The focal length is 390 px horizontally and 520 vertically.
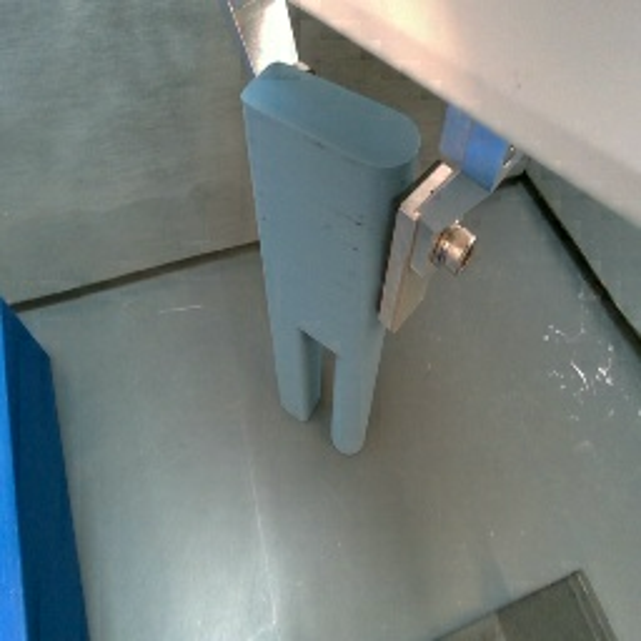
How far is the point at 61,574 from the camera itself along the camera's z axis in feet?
0.58

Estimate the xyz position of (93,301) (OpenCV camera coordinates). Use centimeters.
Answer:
(-15.2, -1.1, 27.1)

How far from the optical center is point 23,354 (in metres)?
0.22

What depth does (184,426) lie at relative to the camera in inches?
9.03

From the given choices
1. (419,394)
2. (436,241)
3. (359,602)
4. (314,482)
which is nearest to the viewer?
(436,241)

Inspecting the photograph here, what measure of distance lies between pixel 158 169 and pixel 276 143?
6.78 inches

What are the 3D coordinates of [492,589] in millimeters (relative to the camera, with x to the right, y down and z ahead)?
(88, 98, 190)

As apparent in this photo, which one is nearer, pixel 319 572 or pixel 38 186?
pixel 319 572

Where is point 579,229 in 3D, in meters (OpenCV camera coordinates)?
(0.193, -0.051, 0.282)

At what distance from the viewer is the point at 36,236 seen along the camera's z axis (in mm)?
259

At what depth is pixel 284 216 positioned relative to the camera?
0.15 m

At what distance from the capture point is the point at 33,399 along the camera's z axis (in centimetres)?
20.9

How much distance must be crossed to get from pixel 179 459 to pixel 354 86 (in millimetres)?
216

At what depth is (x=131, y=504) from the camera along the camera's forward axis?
21.0 cm

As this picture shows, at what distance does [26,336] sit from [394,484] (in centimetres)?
22.0

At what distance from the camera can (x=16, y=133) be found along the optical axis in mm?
246

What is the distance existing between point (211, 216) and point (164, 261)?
1.63 inches

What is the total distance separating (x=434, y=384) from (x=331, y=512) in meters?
0.09

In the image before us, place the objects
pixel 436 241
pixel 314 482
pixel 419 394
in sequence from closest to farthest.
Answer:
pixel 436 241 → pixel 314 482 → pixel 419 394

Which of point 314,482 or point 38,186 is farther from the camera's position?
point 38,186

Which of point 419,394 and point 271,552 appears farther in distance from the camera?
point 419,394

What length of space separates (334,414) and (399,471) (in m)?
0.05

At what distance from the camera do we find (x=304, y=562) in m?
0.20
